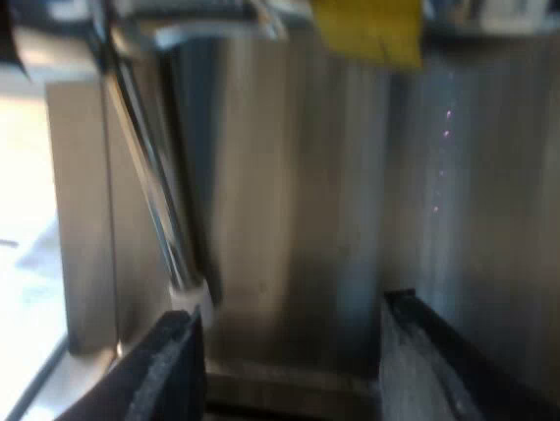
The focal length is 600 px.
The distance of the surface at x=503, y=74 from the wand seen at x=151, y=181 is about 4.1 inches.
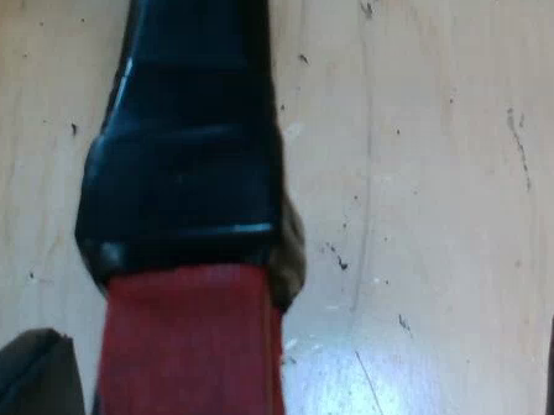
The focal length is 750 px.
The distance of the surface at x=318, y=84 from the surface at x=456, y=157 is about 2.2 inches.
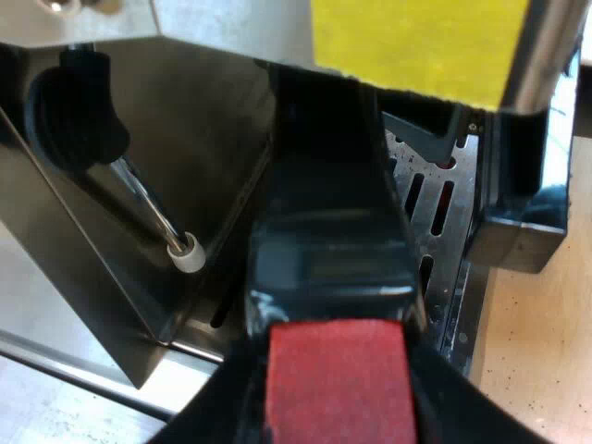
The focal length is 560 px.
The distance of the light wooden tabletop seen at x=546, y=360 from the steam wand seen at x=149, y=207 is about 8.3 inches.
